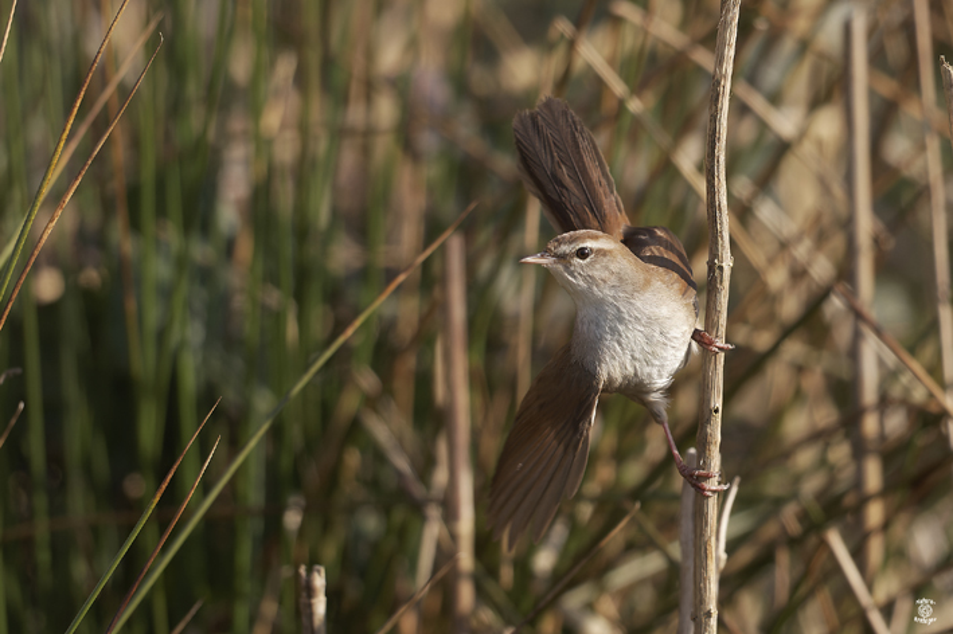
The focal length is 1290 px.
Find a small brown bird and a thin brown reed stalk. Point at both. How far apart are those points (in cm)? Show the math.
Small brown bird: at (605, 331), depth: about 36.5 cm
Thin brown reed stalk: at (864, 290), depth: about 51.7 cm
Offset in the image plane: about 12.0 cm
Depth offset = 51.7 - 36.5 = 15.2 cm
Distance = sqrt(offset in the image plane^2 + depth offset^2) = sqrt(12.0^2 + 15.2^2) = 19.4 cm
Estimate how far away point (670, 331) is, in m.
0.36
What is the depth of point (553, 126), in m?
0.38
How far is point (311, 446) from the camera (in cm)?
57.3
